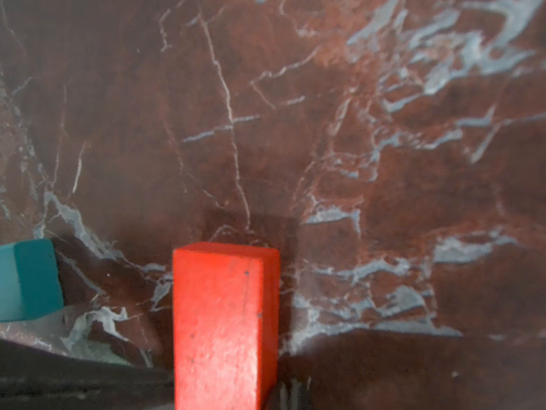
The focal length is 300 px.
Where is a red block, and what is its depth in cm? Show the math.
Location: (224, 277)
Opposite edges: (174, 352), (277, 355)
Apparent size = √((277 - 174)² + (355 - 352)²) = 103 px
True size ≈ 3.2 cm
Depth = focal length × true size / apparent size = 300 × 3.2 / 103 = 9.3 cm
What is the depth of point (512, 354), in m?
0.076
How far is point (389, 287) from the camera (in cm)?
8.4
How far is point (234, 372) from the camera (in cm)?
8.7
